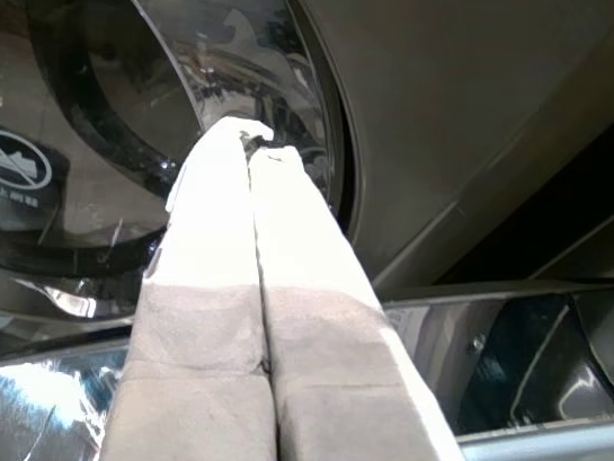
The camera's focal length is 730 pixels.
> between pixel column 100, row 280 and pixel column 438, row 170 which is further from camera
[A] pixel column 438, row 170 [B] pixel column 100, row 280
[B]
> need distance pixel column 100, row 280 to pixel column 585, row 76
[A] 6.9 inches [B] 13.1 inches
[B]
> What's the camera depth reading for pixel column 585, row 76?
[A] 5.7 inches [B] 10.1 inches
[B]
> Estimate depth: pixel column 419, row 273.
[A] 33.3 inches [B] 15.4 inches
[B]
> Please tell me the depth of pixel column 341, row 148 as seen from the camera.
[A] 12.2 inches [B] 7.0 inches
[A]
